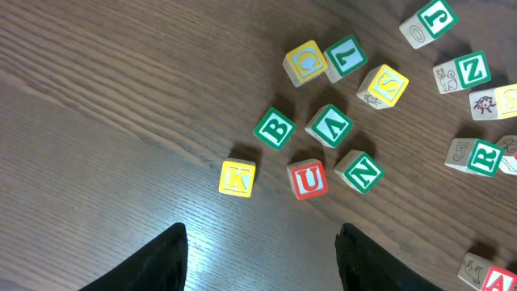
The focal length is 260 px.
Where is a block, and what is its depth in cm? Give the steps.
Location: (329, 126)
Opposite edges: (318, 140), (341, 112)
Apparent size = √((341 - 318)² + (140 - 112)²) = 36 px
Physical size ≈ 3.3 cm
Distance = focal length × physical size / apparent size = 260 × 3.3 / 36 = 23.8 cm
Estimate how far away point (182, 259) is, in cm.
9.2
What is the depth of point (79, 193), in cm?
26.8
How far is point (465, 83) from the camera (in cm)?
24.3
